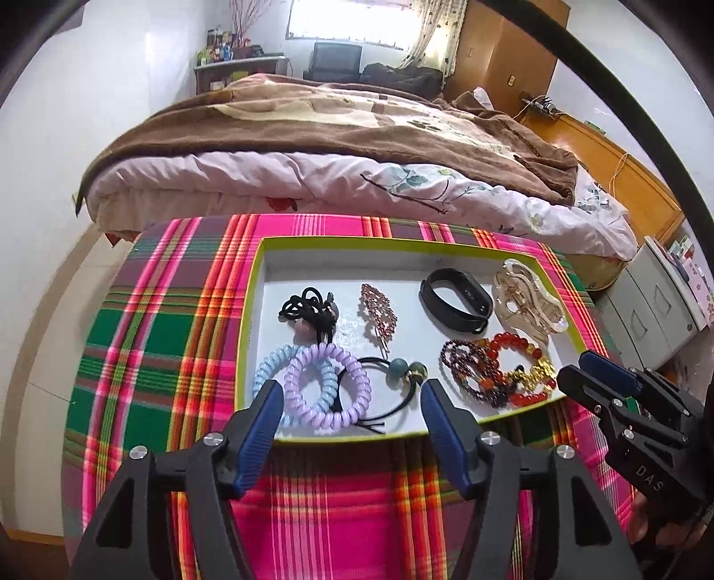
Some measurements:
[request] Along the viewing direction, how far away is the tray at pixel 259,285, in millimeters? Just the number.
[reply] 200
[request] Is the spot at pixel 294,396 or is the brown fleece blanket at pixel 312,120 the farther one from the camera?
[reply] brown fleece blanket at pixel 312,120
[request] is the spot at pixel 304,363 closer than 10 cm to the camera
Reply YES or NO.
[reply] NO
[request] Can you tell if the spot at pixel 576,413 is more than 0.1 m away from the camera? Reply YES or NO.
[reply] YES
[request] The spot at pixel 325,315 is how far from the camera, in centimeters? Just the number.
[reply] 18.3
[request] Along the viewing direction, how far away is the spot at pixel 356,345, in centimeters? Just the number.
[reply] 19.5
